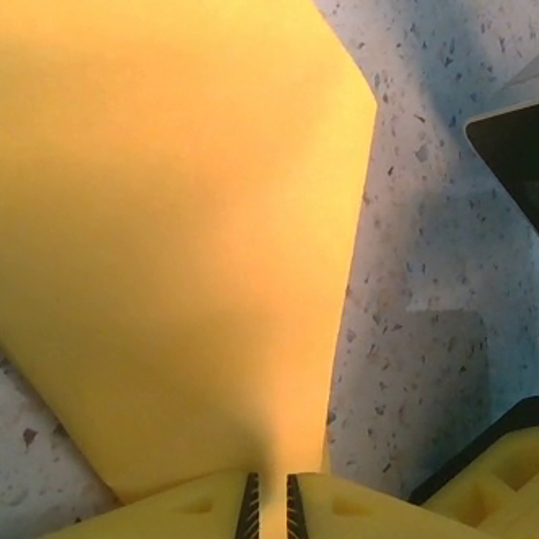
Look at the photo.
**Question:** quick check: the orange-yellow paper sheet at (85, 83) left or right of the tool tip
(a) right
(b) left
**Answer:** (b) left

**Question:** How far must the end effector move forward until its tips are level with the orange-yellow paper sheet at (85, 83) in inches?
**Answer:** 0.3 inches.

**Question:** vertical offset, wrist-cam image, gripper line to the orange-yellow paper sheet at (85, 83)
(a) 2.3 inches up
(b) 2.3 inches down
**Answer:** (a) 2.3 inches up

